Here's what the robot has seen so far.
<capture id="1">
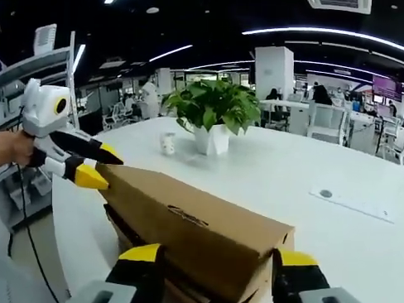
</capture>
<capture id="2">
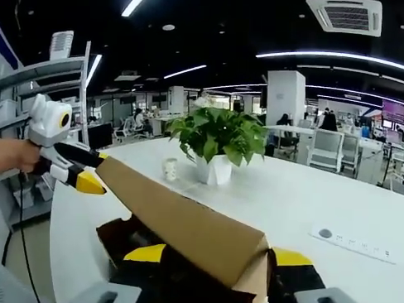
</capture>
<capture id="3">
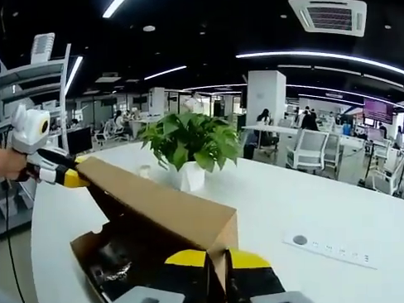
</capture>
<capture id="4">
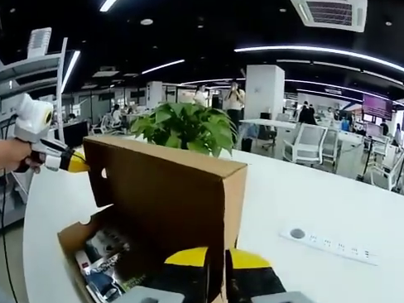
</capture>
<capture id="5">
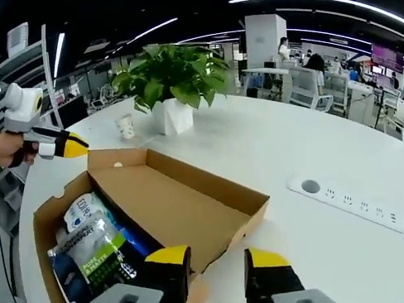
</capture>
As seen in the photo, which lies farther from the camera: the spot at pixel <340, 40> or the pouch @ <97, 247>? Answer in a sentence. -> The spot at pixel <340, 40> is the farther one.
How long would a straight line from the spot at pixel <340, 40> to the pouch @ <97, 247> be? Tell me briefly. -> About 287.9 in apart.
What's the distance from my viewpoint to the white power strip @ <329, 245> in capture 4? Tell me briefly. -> 11.5 in, roughly.
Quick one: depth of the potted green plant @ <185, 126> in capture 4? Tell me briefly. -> Around 22.7 in.
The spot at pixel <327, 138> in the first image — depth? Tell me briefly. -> 75.1 in, roughly.
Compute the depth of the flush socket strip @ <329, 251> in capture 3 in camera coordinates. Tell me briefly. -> Close to 11.8 in.
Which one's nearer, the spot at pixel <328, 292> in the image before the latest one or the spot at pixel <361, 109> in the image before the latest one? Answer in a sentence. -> The nearer one is the spot at pixel <328, 292> in the image before the latest one.
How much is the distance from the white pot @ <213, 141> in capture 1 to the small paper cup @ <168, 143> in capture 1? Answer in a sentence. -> That's roughly 7.5 in.
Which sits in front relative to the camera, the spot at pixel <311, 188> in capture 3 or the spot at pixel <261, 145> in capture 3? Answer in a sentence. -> That's the spot at pixel <311, 188> in capture 3.
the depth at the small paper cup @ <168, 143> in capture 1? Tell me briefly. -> 28.5 in, roughly.
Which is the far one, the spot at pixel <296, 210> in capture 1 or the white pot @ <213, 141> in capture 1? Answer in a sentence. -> The white pot @ <213, 141> in capture 1 is further away.
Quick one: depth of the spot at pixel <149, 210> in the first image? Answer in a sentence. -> It's about 5.6 in away.
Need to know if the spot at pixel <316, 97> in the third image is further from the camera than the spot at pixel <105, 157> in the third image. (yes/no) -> Yes.
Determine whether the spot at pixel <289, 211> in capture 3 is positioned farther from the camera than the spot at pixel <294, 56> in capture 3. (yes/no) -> No.
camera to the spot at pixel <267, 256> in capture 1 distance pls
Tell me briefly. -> Close to 3.4 in.
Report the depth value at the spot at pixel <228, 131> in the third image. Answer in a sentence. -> The camera is 24.9 in from the spot at pixel <228, 131> in the third image.
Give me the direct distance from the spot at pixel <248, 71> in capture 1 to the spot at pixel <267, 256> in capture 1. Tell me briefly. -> roughly 242.9 in
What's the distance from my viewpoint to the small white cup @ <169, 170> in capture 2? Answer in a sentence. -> It's 28.2 in away.
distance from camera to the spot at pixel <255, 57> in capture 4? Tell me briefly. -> Around 174.7 in.
